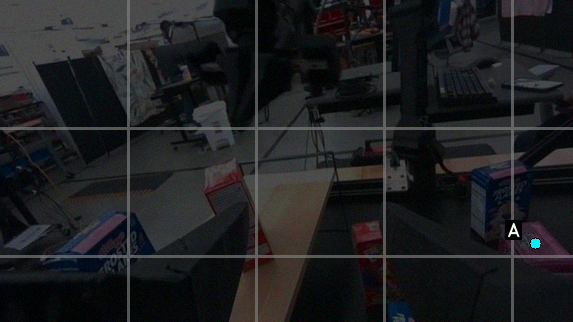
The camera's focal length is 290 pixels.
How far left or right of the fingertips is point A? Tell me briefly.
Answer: Close to 0.260 m right.
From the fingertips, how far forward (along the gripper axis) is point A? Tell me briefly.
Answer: About 0.170 m.
